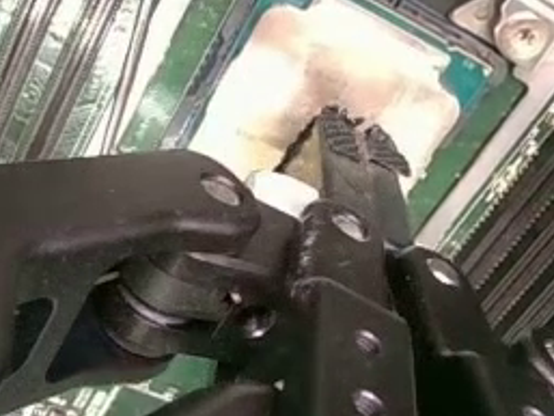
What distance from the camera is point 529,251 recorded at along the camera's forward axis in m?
0.187

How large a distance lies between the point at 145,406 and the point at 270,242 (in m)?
0.112

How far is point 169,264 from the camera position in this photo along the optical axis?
0.104 metres

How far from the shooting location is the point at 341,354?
8.7 centimetres

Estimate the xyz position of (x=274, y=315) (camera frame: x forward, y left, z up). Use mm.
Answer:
(104, 0, -13)

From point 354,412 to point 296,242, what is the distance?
4.0 centimetres

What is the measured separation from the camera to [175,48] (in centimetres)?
16.2

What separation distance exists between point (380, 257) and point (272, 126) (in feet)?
0.169

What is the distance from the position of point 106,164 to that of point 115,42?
62mm

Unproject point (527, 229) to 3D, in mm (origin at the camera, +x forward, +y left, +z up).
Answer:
(184, -54, -5)

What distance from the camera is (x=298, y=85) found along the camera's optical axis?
15.9cm

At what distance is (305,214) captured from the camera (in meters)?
0.125

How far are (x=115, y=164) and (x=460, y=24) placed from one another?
0.266 ft

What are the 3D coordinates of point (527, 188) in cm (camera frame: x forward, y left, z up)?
(17.6, -5.2, 0.4)

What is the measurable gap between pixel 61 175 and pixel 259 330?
0.030 metres

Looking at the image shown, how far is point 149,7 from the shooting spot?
6.21 inches

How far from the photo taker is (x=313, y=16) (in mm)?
153

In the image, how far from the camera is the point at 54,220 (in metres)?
0.090
